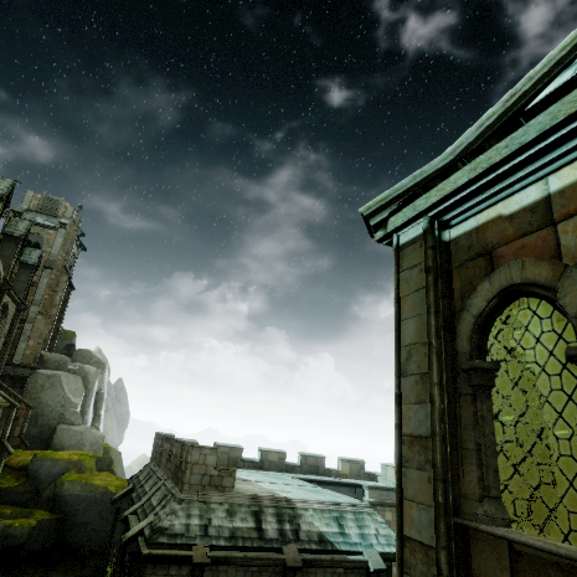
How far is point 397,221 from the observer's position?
481 cm

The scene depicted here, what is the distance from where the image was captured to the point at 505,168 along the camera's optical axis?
3618 mm

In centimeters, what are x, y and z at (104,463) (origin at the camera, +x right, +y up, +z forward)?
(-1378, -1302, 2904)

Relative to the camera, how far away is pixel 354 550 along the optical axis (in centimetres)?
1771

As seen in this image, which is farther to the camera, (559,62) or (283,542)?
(283,542)

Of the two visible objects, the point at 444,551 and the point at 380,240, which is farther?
the point at 380,240

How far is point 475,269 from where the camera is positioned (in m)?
3.91

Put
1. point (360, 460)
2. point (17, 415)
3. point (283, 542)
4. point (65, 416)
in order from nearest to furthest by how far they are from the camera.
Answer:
point (283, 542) → point (17, 415) → point (65, 416) → point (360, 460)

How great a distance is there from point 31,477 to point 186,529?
17128mm

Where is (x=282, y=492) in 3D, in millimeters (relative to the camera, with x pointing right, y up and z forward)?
(-393, -10208, 20285)

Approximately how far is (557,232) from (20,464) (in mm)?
34160

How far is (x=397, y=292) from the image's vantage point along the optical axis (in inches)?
182

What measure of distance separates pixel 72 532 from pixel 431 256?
29.8 m

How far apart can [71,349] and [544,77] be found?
162ft

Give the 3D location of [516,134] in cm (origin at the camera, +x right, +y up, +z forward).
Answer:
(192, 131, 349)

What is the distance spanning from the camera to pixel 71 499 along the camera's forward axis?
81.5 ft

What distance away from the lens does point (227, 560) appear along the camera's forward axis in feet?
50.2

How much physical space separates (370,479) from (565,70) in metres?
36.4

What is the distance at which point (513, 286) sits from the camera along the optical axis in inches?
138

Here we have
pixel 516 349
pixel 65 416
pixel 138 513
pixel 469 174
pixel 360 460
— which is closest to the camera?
pixel 469 174

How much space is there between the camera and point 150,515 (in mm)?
17177

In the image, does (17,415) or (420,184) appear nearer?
(420,184)

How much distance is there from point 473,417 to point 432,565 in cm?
125
